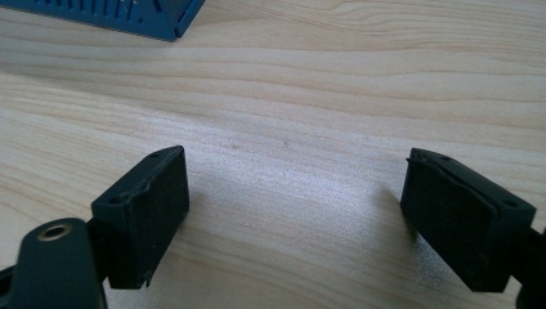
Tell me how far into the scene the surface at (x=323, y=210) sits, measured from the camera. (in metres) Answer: 0.102 metres
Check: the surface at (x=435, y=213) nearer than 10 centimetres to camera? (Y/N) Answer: Y
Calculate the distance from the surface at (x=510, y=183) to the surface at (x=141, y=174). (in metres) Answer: 0.132 metres
